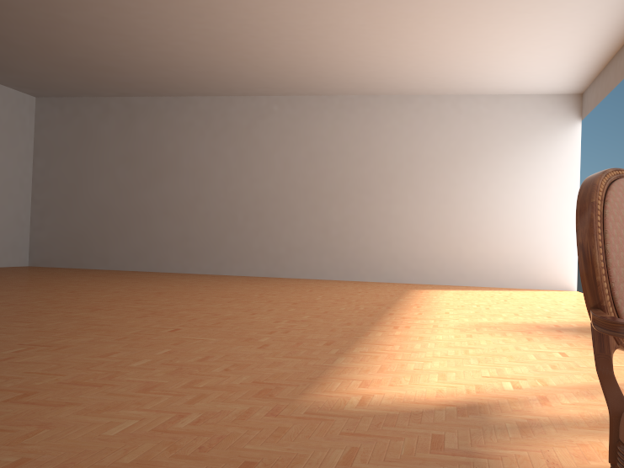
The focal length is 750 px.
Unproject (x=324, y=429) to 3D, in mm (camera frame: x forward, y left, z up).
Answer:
(2970, -50, -777)

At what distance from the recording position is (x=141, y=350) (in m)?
4.88

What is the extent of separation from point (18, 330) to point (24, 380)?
209 cm

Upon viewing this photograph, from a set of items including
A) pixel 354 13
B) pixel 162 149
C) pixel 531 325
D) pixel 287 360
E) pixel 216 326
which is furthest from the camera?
pixel 162 149

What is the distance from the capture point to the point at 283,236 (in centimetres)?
1633

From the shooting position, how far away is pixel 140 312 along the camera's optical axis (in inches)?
291

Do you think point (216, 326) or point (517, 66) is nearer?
point (216, 326)

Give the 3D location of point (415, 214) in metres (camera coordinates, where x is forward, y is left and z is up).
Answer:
(15.82, -2.18, 0.42)

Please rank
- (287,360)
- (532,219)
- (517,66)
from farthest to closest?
(532,219) → (517,66) → (287,360)

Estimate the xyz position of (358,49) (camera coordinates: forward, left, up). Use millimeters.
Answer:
(12346, -765, 3056)

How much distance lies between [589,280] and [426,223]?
47.0 ft

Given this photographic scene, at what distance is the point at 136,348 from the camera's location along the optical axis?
494 cm

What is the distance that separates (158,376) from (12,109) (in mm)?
14371

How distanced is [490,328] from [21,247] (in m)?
13.1

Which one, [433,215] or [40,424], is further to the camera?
[433,215]

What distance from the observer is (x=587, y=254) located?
157 centimetres

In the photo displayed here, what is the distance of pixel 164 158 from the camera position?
1688cm

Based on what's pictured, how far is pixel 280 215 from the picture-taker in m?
16.4

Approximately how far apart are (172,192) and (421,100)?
231 inches

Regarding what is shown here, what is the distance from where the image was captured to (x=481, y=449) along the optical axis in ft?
9.12

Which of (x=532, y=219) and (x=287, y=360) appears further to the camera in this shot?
(x=532, y=219)

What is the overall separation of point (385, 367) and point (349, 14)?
7108 millimetres

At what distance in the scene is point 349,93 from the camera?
16.0 metres
